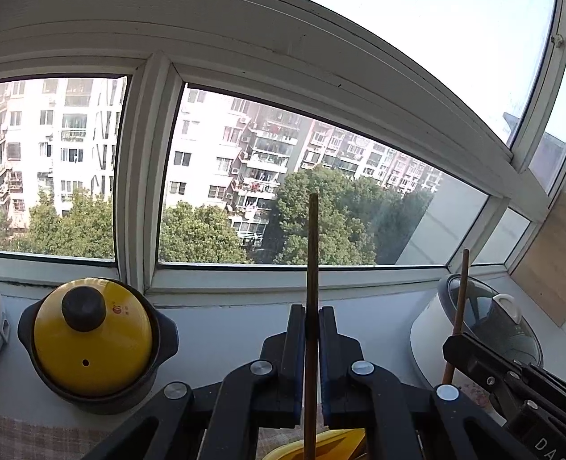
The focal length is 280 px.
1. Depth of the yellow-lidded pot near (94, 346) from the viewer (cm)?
Approx. 19.7 centimetres
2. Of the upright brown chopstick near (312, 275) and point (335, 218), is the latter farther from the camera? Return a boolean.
True
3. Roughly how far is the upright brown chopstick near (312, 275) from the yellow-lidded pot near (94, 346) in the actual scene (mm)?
Approx. 222 millimetres
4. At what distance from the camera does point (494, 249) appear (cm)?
Approx. 95.1 centimetres
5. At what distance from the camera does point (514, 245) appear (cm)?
Approx. 105.3 centimetres
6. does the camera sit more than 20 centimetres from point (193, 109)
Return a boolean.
True
